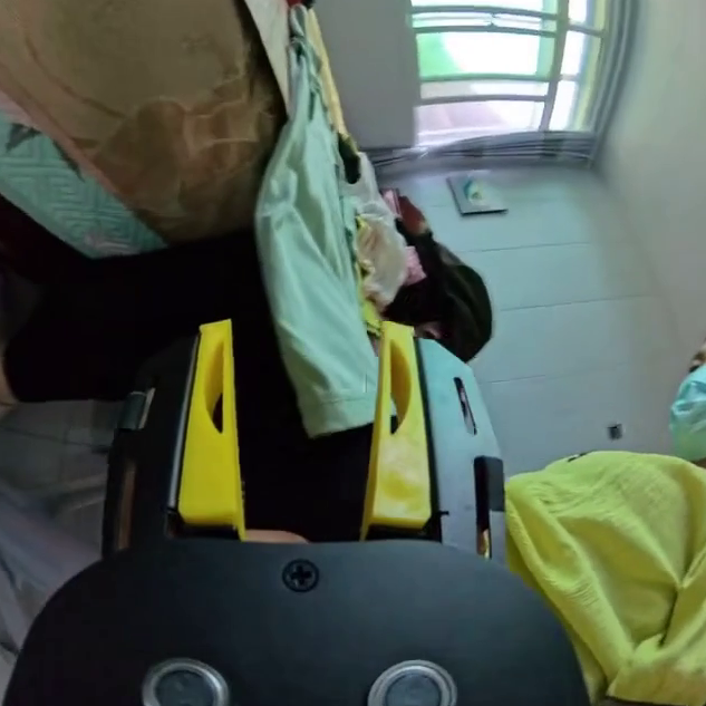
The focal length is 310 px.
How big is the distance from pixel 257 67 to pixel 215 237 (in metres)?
0.172

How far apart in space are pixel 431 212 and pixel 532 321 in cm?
122.8

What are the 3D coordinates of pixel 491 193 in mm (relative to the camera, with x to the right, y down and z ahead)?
(1258, -1349, 2434)

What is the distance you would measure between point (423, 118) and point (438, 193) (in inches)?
27.10

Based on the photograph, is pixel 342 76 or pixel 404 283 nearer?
pixel 404 283

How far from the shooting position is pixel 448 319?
3.705 feet

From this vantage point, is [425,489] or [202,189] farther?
[202,189]

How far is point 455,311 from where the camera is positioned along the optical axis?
1.115 m

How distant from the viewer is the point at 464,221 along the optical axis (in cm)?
245.9

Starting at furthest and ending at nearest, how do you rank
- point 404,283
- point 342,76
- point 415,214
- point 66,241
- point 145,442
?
point 415,214
point 342,76
point 404,283
point 66,241
point 145,442

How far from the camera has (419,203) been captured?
2587 mm

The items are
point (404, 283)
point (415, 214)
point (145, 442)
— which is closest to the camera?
point (145, 442)

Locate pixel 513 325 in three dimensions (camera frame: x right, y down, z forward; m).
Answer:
(1.202, -0.190, 2.209)

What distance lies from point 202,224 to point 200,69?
15.2 centimetres

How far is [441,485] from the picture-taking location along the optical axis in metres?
0.073

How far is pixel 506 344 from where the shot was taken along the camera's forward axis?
2.193m

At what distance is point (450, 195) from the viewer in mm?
2546

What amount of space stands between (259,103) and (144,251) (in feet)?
0.657

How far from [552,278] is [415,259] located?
1752 millimetres

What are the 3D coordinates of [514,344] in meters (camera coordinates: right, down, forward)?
(1.191, -0.052, 2.181)

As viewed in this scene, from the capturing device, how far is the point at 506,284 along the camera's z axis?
2282 millimetres

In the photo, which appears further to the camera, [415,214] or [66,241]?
[415,214]

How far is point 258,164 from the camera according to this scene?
244 mm
